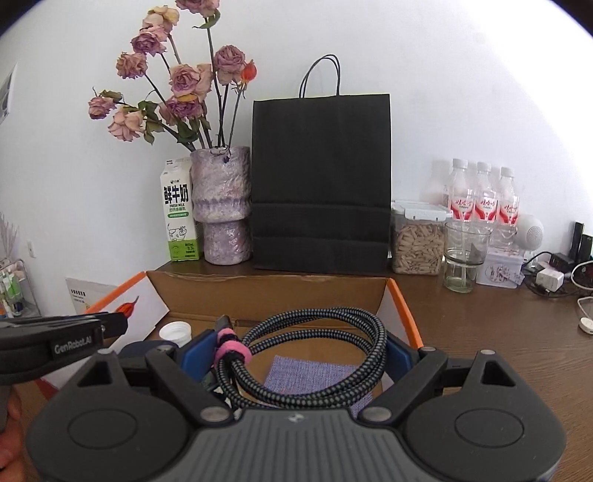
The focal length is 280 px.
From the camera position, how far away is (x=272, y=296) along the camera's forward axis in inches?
13.30

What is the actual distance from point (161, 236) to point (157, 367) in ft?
2.419

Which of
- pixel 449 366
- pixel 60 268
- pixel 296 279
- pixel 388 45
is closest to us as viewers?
pixel 449 366

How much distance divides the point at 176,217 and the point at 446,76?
26.73 inches

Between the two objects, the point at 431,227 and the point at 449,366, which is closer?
the point at 449,366

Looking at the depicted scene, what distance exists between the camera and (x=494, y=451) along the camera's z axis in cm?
3.5

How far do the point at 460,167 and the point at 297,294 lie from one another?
42.3 centimetres

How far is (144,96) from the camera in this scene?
0.567 m

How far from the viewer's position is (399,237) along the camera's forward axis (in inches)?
18.65

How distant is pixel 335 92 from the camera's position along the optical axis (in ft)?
1.587

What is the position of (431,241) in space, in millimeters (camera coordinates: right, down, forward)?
(245, -47, 461)

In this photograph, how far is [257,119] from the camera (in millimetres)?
456

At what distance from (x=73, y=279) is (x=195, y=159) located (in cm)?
90.3

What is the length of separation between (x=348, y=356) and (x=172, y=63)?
77.0cm

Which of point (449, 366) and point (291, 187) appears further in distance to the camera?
point (291, 187)

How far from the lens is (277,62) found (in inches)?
19.21

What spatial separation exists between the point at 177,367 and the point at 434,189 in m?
0.594

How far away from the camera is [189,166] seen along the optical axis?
1.775ft

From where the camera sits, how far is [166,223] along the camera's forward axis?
0.572 meters

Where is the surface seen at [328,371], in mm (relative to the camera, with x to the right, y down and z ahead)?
(30, 101, 256)

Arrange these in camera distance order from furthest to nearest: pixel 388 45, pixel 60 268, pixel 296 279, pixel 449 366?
pixel 60 268 > pixel 388 45 > pixel 296 279 > pixel 449 366

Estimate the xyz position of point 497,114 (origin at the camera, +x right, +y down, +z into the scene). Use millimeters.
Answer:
(447, -342, 422)

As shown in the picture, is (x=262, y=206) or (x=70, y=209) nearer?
(x=262, y=206)
